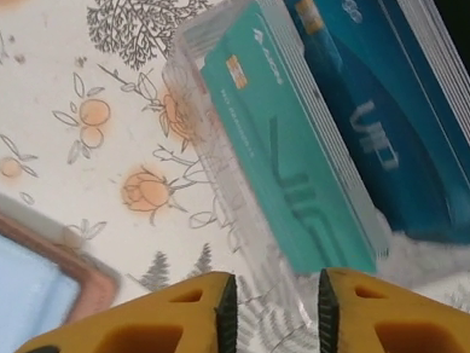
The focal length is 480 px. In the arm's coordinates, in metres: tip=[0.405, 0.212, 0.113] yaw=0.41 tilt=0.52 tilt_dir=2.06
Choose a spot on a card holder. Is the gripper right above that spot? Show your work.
Card holder: at (342, 258)
Where the gripper would land: (287, 229)
Gap right in the picture ≈ 0.018 m
Gap up in the picture ≈ -0.007 m
Picture right, in the arm's axes = (cos(yaw), sin(yaw)) = (cos(0.41), sin(0.41)) = (0.917, 0.399)
Picture up, in the arm's axes = (-sin(yaw), cos(yaw)) = (-0.399, 0.917)
Move = gap right · picture right + gap up · picture up = 0.018 · (0.917, 0.399) + (-0.007) · (-0.399, 0.917) = (0.019, 0.001) m
Target = tip + move = (0.405, 0.212) + (0.019, 0.001) = (0.424, 0.213) m
Length of the move = √(0.019² + 0.001²) = 0.019 m
Lined up (within 0.02 m)? 0.019 < 0.02, so yes
